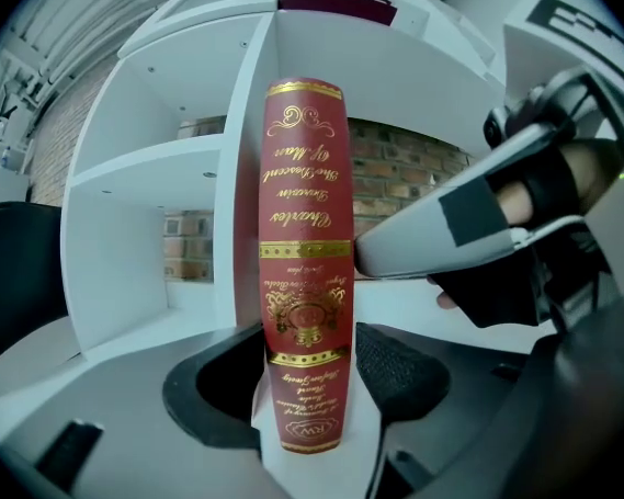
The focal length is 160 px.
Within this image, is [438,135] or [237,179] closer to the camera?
[237,179]

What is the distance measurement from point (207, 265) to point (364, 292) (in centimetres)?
40.9

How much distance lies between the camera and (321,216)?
7.3cm

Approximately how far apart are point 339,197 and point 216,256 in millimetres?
89

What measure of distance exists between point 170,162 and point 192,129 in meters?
0.475

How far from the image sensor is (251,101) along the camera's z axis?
113 mm

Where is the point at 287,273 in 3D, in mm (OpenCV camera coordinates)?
(-11, 11, 73)

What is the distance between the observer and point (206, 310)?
0.318 meters

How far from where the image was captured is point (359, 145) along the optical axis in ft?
1.395

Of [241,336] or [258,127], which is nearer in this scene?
[241,336]

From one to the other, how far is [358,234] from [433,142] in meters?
0.464

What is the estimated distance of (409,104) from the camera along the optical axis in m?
0.280

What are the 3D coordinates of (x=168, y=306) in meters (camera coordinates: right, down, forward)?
(-0.343, 0.141, 0.313)

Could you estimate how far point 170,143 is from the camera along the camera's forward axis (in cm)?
9.7

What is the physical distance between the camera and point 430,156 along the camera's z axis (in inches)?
17.76

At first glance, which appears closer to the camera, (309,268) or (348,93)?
(309,268)

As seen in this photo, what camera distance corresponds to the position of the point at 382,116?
1.110 ft

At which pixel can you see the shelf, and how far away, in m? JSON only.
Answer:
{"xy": [166, 168], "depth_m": 0.116}
